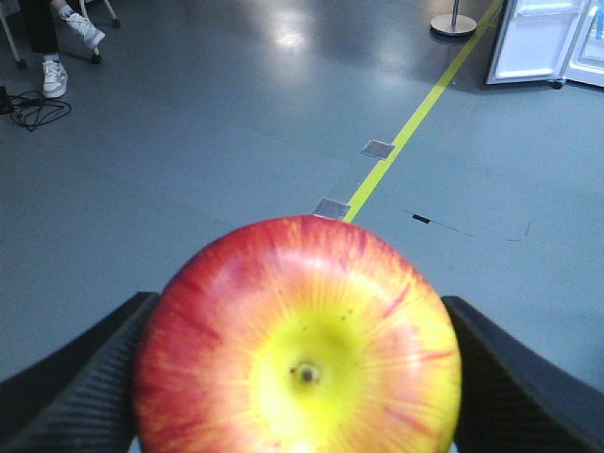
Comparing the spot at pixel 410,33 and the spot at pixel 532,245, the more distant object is the spot at pixel 410,33.
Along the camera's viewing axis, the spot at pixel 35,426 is 0.07 meters out.
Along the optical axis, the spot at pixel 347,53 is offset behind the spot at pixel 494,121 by 0.57 meters.
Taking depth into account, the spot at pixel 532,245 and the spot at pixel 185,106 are 1.72 meters apart.
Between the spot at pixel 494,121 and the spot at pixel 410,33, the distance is 1.01 meters.
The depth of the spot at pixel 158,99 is 2.44 meters.
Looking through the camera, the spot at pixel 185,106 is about 2.38 meters away.
